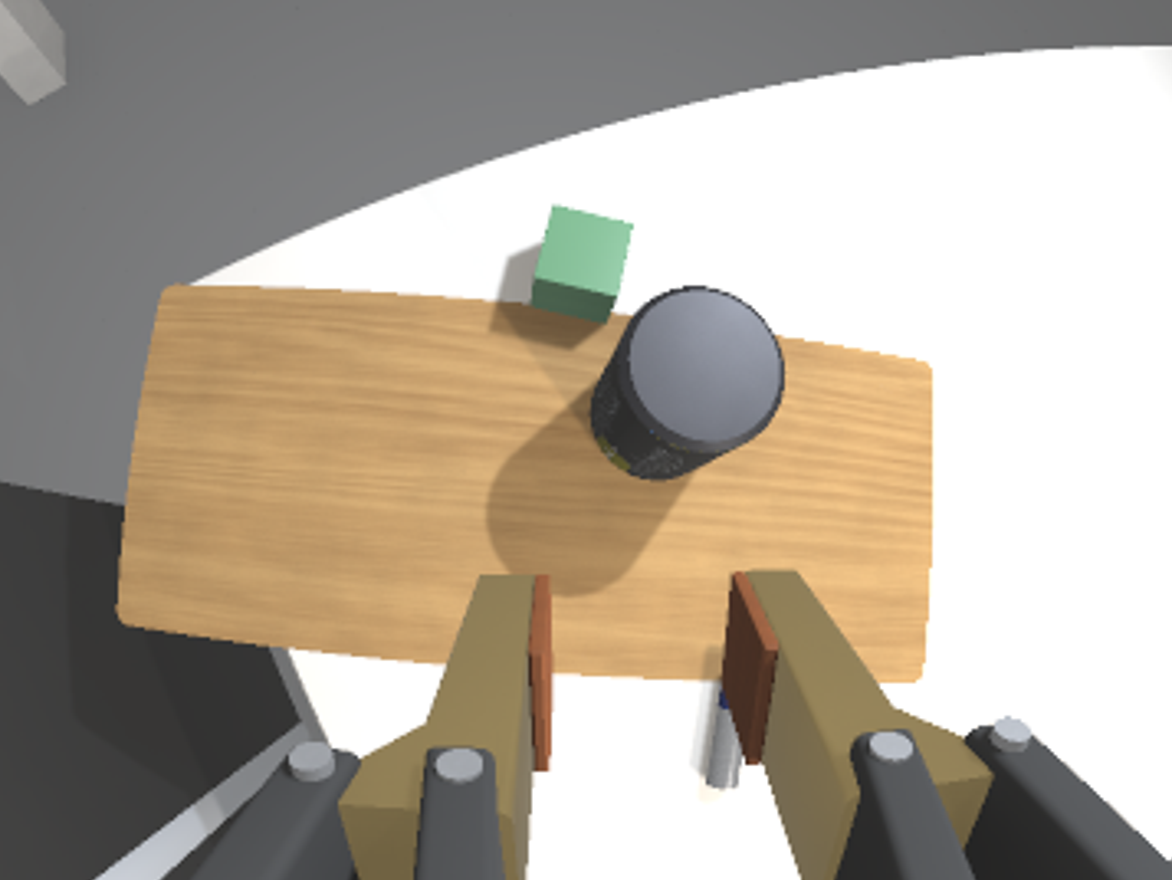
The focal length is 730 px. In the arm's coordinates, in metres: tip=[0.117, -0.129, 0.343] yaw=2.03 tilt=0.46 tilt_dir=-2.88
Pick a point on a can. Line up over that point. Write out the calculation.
Can: pixel (687, 382)
Spot straight below the gripper: (544, 585)
Offset right in the image: about 0.053 m
Offset up in the image: about 0.085 m
Image right, in the arm's axes = (cos(yaw), sin(yaw)) = (cos(2.03), sin(2.03)) = (-0.443, 0.896)
Image up, in the arm's axes = (-sin(yaw), cos(yaw)) = (-0.896, -0.443)
Move = offset right * image right + offset up * image up = 0.053 * (-0.443, 0.896) + 0.085 * (-0.896, -0.443) = (-0.100, 0.010) m
Goal = tip + move = (0.117, -0.129) + (-0.100, 0.010) = (0.017, -0.119) m
Distance to move = sqrt((-0.100)^2 + 0.010^2) = 0.100 m
Lined up already (within 0.02 m)? 0.100 >= 0.02, so no
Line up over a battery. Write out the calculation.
Battery: pixel (723, 750)
Spot straight below the gripper: (544, 585)
Offset right in the image: about 0.095 m
Offset up in the image: about -0.092 m
Image right, in the arm's axes = (cos(yaw), sin(yaw)) = (cos(2.03), sin(2.03)) = (-0.443, 0.896)
Image up, in the arm's axes = (-sin(yaw), cos(yaw)) = (-0.896, -0.443)
Move = offset right * image right + offset up * image up = 0.095 * (-0.443, 0.896) + (-0.092) * (-0.896, -0.443) = (0.040, 0.126) m
Goal = tip + move = (0.117, -0.129) + (0.040, 0.126) = (0.157, -0.003) m
Distance to move = sqrt(0.040^2 + 0.126^2) = 0.132 m
Lined up already (within 0.02 m)? 0.132 >= 0.02, so no
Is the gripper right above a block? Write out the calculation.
Block: pixel (582, 264)
Spot straight below the gripper: (544, 585)
Offset right in the image: about 0.017 m
Offset up in the image: about 0.166 m
Image right, in the arm's axes = (cos(yaw), sin(yaw)) = (cos(2.03), sin(2.03)) = (-0.443, 0.896)
Image up, in the arm's axes = (-sin(yaw), cos(yaw)) = (-0.896, -0.443)
Move = offset right * image right + offset up * image up = 0.017 * (-0.443, 0.896) + 0.166 * (-0.896, -0.443) = (-0.156, -0.058) m
Goal = tip + move = (0.117, -0.129) + (-0.156, -0.058) = (-0.039, -0.187) m
Distance to move = sqrt((-0.156)^2 + (-0.058)^2) = 0.166 m
Lined up (within 0.02 m)? 0.166 >= 0.02, so no
